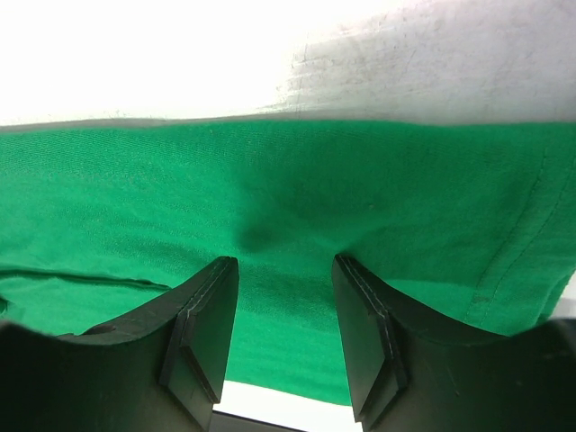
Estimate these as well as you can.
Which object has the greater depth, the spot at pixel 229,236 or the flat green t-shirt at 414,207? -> The spot at pixel 229,236.
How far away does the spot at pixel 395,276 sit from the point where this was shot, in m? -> 0.141 m.
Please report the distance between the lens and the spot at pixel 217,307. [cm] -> 10.9 cm.
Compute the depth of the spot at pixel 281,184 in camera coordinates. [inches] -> 4.8 in.
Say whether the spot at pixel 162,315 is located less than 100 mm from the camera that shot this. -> Yes.
